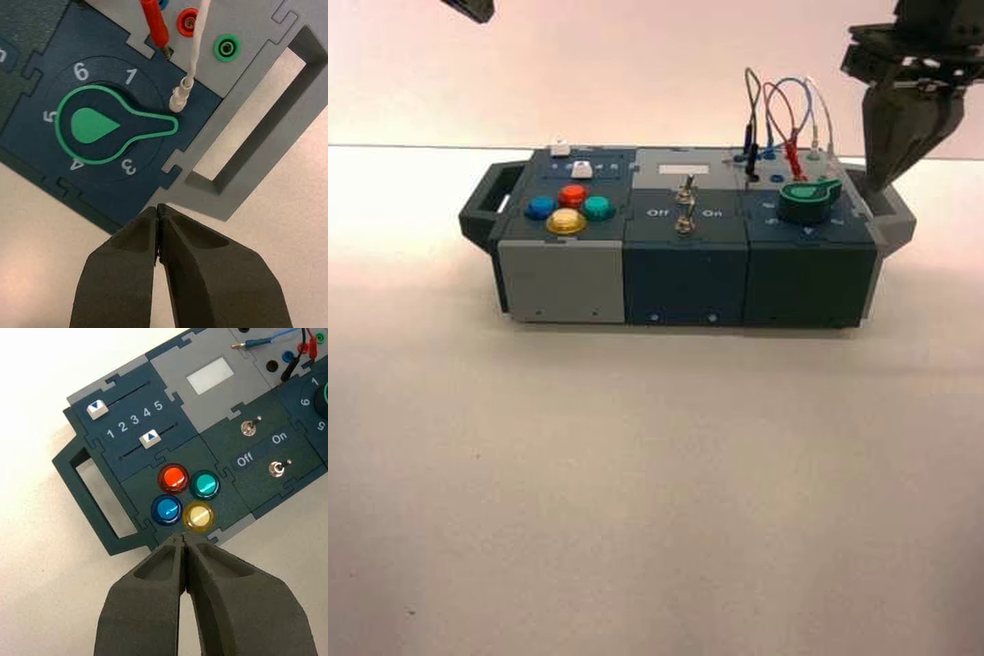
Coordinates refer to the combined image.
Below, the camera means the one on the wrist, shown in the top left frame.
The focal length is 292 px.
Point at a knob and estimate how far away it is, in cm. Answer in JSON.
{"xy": [99, 125], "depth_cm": 15.1}
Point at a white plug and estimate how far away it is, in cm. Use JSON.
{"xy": [180, 95], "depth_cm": 14.4}
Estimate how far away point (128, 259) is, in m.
0.081
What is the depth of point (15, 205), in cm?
29.1
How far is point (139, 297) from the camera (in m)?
0.069
